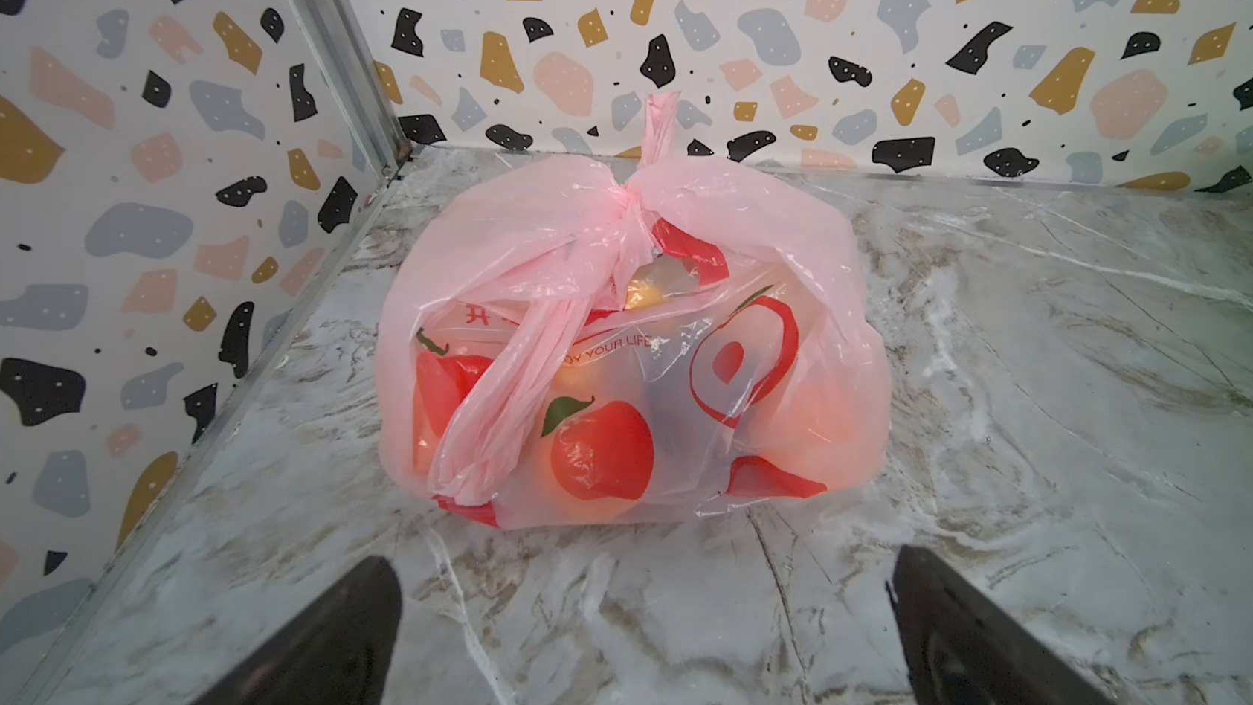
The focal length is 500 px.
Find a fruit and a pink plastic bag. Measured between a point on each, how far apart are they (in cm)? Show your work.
Fruit: pixel (743, 358), depth ≈ 25.4 cm
Pink plastic bag: pixel (630, 355), depth ≈ 28.2 cm
Difference in the image plane ≈ 5.9 cm
Depth difference = 28.2 - 25.4 = 2.8 cm
Distance = √(difference in the image plane² + depth difference²) = √(5.9² + 2.8²) = 6.5 cm
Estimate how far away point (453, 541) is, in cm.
27.8
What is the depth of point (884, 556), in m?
0.268
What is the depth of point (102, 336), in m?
0.306
